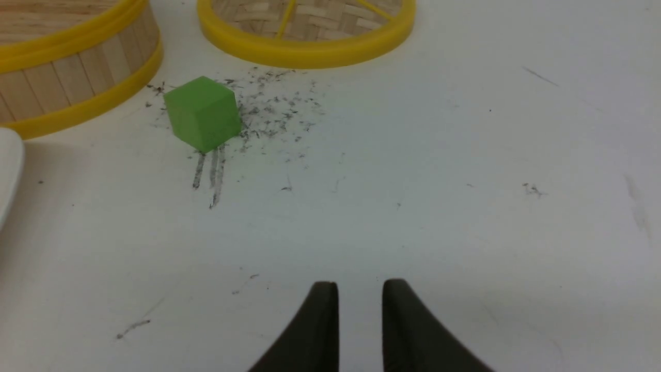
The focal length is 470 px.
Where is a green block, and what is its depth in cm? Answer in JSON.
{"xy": [200, 104], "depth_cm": 31.3}
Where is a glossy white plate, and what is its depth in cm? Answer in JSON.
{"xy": [12, 151], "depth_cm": 28.8}
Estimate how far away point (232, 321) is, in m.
0.235
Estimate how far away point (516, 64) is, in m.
0.429
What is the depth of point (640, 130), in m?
0.357
